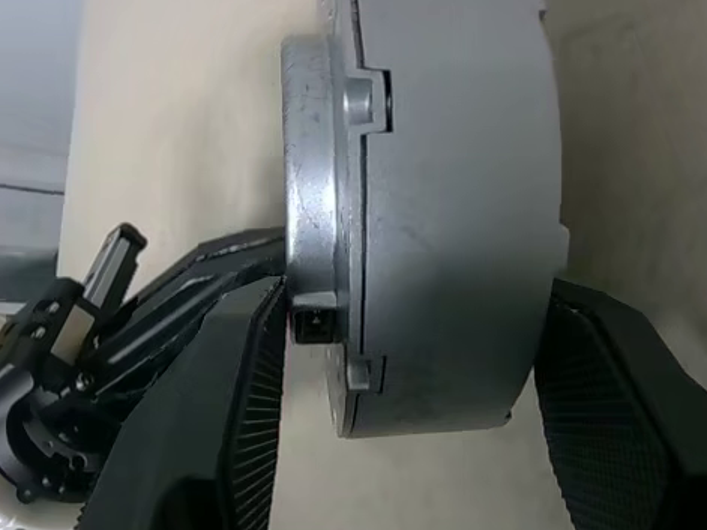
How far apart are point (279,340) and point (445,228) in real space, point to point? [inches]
~1.2 in

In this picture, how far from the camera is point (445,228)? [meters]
It's 0.076 m away.

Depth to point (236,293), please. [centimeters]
9.1 cm.

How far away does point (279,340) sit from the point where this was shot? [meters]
Point (279,340) sits about 0.090 m away.

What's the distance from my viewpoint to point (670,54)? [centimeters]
About 10.2 cm from the camera.

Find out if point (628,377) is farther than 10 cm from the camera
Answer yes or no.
No.

